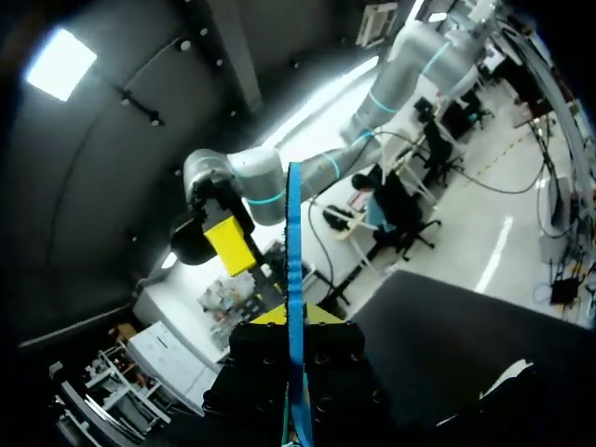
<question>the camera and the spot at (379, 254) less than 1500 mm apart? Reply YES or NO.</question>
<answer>NO</answer>
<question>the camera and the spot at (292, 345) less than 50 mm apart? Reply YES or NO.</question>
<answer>NO</answer>
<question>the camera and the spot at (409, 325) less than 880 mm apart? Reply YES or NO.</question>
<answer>YES</answer>
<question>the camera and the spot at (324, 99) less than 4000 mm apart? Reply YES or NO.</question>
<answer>YES</answer>
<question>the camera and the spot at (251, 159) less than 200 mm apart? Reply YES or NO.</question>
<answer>NO</answer>
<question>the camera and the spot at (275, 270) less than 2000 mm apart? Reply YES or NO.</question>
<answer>NO</answer>
